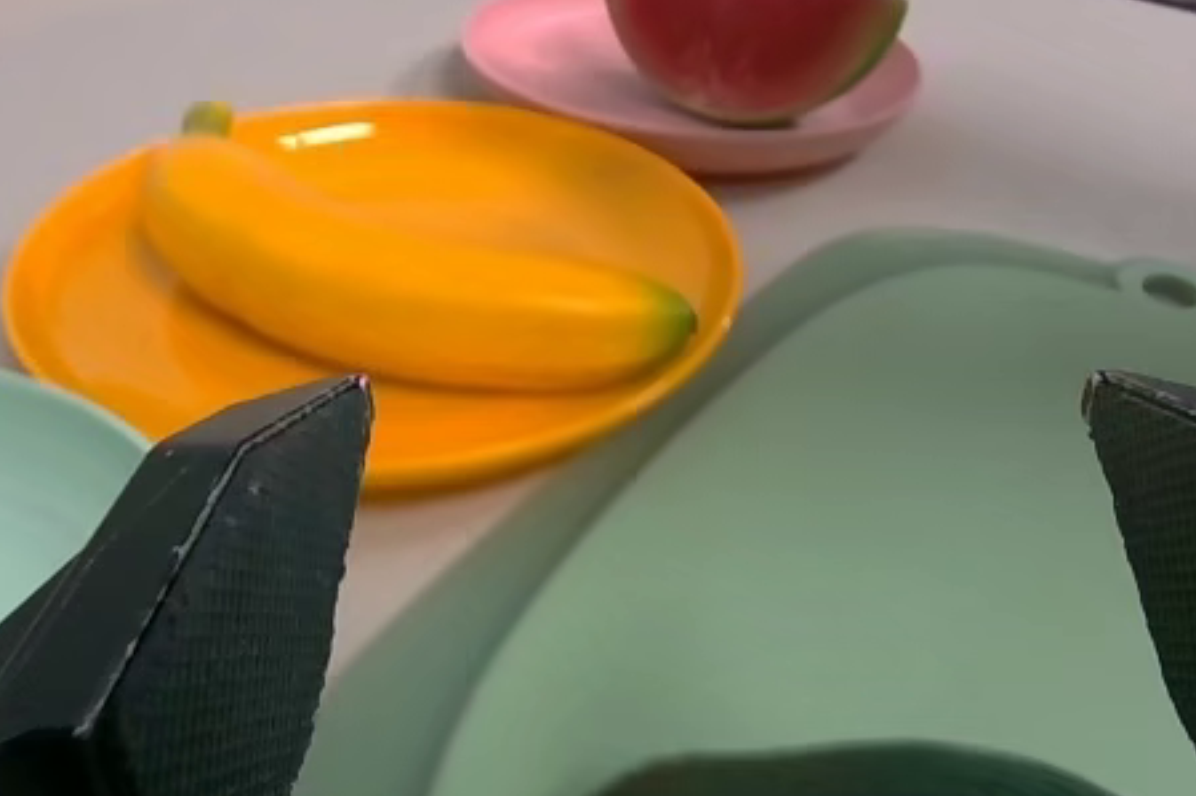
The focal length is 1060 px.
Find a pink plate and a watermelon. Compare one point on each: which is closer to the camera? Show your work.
Pink plate: at (544, 46), depth ≈ 46.3 cm
Watermelon: at (747, 46), depth ≈ 40.7 cm
Depths: 40.7 < 46.3
Closer: watermelon
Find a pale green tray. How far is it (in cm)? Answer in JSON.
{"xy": [811, 573], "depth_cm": 21.9}
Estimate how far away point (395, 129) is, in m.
0.372
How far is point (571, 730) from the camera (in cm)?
18.2
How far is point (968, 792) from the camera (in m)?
0.132
